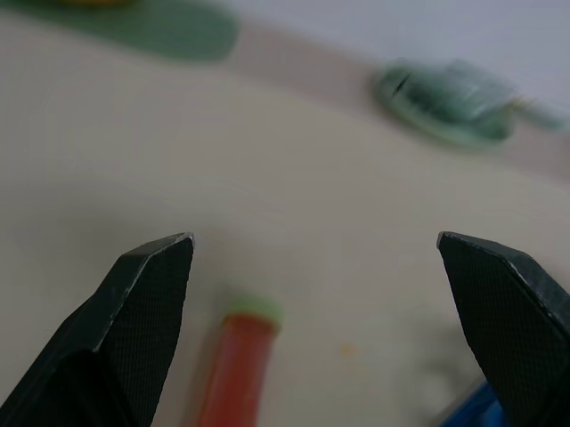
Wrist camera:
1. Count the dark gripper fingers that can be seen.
There are two dark gripper fingers.
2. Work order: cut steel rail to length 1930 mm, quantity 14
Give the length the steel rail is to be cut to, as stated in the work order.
The steel rail is to be cut to 1930 mm.
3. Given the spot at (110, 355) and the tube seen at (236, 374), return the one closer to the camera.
The spot at (110, 355).
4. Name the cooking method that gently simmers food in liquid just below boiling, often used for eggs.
Poaching
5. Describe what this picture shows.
A blurry view between two black gripper fingers shows a pale surface with a red cylindrical object with a light green end, part of something blue, and green items toward the back.
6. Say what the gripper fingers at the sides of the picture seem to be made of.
They seem to be made of black plastic or rubber.
